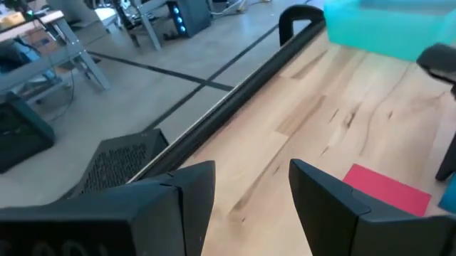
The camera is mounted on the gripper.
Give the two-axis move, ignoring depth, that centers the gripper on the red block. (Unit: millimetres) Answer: right 129, down 59
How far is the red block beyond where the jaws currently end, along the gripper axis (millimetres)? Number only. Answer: 61
